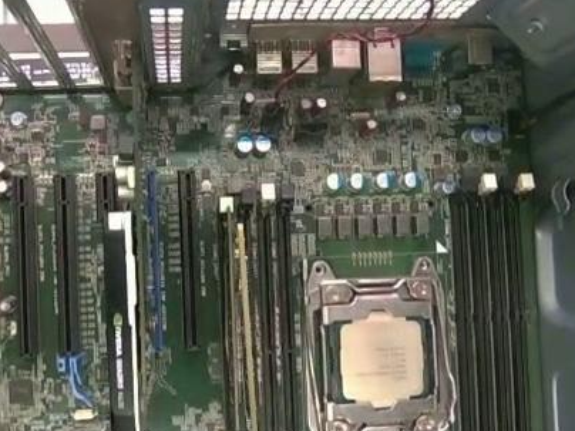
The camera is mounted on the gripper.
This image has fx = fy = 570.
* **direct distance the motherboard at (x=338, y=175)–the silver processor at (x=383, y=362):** 98 millimeters.
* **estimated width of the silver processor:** 44 millimeters.
